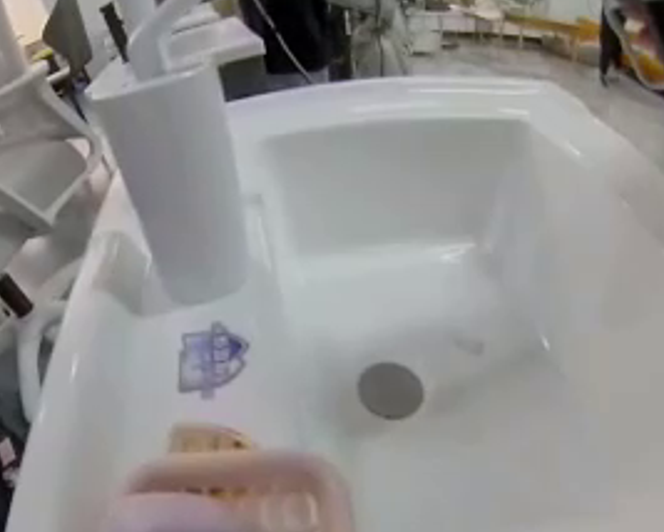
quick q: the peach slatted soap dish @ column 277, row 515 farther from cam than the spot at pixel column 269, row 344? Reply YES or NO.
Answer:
NO
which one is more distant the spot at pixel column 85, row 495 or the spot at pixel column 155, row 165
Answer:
the spot at pixel column 155, row 165
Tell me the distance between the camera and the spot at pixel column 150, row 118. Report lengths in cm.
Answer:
14.0 cm
